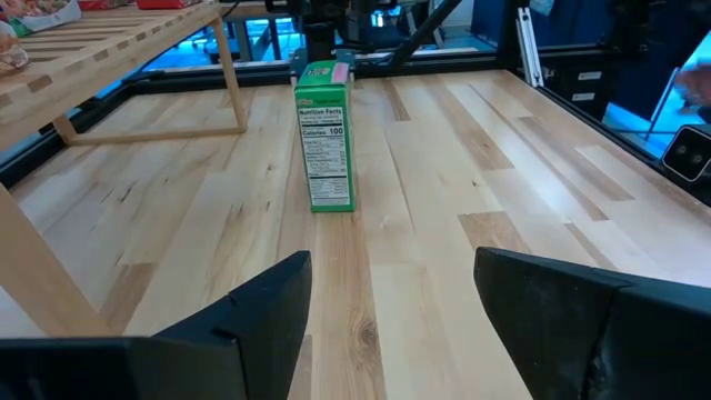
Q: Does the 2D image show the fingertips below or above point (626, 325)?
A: The fingertips appear above point (626, 325) in the 2D image.
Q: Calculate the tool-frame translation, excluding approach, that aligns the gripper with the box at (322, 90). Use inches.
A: Move 1.5in to the left and 1.7in up.
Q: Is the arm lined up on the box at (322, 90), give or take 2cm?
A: No
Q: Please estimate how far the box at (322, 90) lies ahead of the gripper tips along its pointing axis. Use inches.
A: 7.7in in the pointing direction.
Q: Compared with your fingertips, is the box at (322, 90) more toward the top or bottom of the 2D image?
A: The box at (322, 90) is closer to the top edge than the fingertips.
